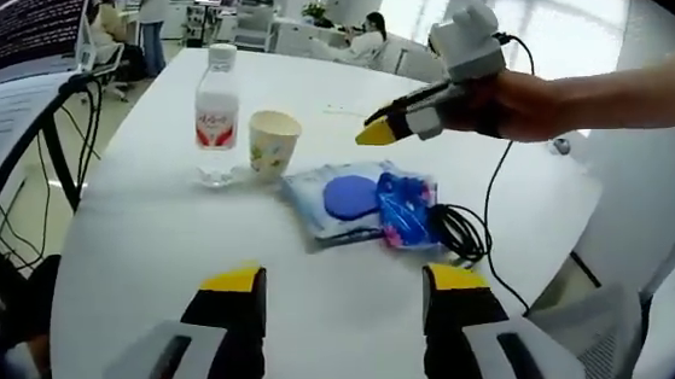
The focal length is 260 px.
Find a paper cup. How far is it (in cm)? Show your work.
Position in the image: (269, 146)
Edge pixels: (250, 145), (295, 145)
Size in pixels = 295 − 250 = 45 px
Real size ≈ 5.8 cm
Depth = focal length × real size ÷ size in pixels = 260 × 5.8 ÷ 45 = 33.5 cm
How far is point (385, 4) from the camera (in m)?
4.222
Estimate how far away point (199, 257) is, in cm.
21.7
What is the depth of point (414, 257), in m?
0.300
